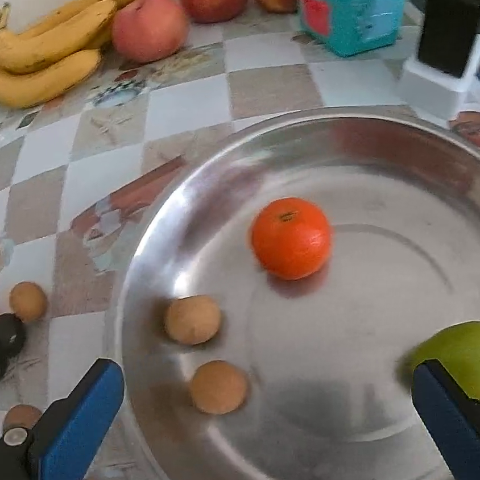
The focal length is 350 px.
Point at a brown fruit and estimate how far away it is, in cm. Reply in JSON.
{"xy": [192, 320], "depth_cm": 16.0}
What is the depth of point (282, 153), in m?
0.192
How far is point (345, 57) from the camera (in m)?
0.254
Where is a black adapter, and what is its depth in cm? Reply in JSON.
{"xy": [454, 7], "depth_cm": 14.7}
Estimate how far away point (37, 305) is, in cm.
18.0
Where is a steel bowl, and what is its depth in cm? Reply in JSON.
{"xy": [325, 479], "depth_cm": 14.1}
